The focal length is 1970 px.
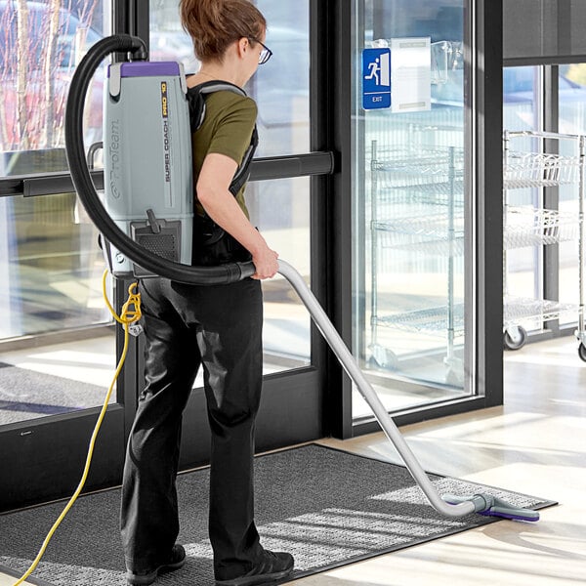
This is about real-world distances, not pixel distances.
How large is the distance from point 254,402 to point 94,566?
63cm

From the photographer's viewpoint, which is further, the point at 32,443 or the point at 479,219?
the point at 479,219

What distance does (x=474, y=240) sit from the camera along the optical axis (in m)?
6.89

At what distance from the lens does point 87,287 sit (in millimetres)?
5492

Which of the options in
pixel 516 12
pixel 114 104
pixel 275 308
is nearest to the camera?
pixel 114 104

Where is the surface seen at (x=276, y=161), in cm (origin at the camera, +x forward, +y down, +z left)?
(595, -40, 5)

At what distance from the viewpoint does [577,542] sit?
187 inches

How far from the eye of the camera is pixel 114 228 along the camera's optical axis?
3642mm

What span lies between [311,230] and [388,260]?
15.9 inches

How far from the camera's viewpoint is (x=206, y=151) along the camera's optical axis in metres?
3.97

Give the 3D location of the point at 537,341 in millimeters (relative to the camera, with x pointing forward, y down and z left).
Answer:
(8714, 214, -1084)

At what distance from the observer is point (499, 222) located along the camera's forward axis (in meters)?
6.92

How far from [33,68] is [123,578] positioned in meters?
1.51

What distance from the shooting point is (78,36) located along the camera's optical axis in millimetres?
5336

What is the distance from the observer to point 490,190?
270 inches

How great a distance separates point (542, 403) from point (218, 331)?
3089 mm

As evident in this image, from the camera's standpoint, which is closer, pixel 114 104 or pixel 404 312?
pixel 114 104

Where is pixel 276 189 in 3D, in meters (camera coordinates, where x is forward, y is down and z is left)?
(6.08, -0.32, 0.05)

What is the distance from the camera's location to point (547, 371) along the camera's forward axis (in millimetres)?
7812

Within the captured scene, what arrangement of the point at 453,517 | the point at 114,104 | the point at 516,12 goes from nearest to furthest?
the point at 114,104 → the point at 453,517 → the point at 516,12

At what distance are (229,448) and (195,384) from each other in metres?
1.70

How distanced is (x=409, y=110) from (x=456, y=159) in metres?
0.38
